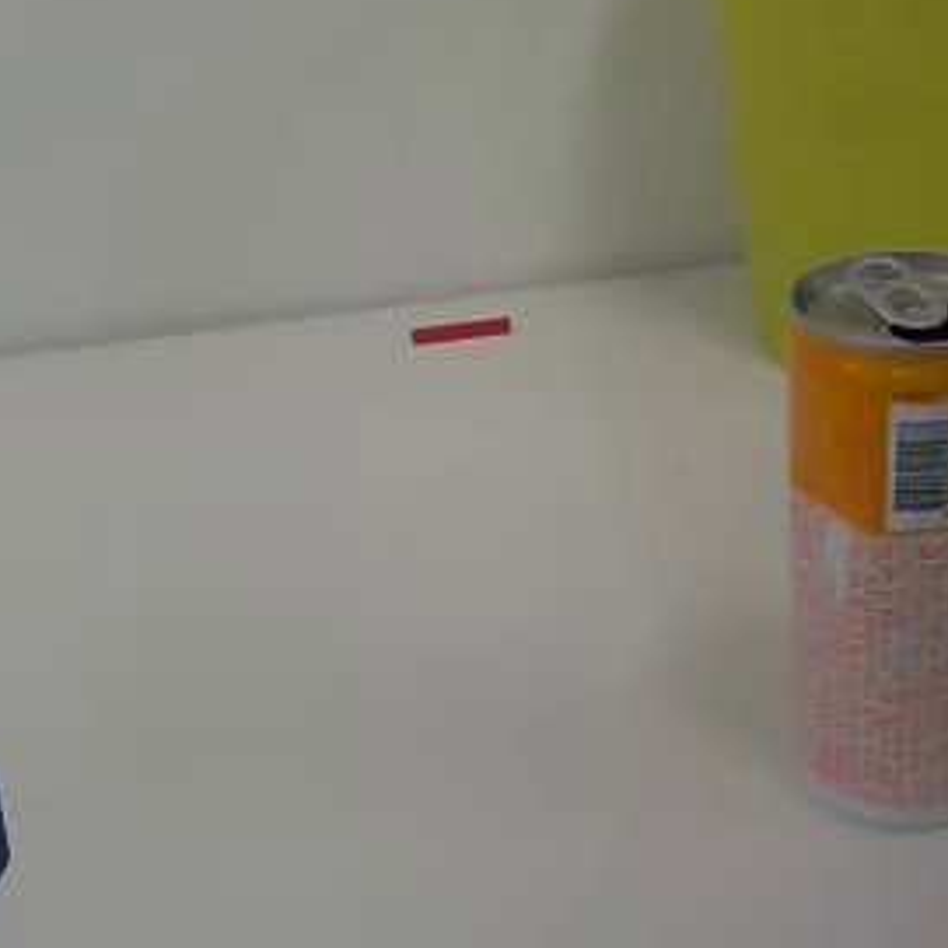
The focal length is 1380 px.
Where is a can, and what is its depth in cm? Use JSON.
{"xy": [907, 533], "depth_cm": 29.5}
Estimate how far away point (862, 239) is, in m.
0.503
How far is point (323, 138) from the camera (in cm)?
63.3
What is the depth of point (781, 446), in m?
0.514
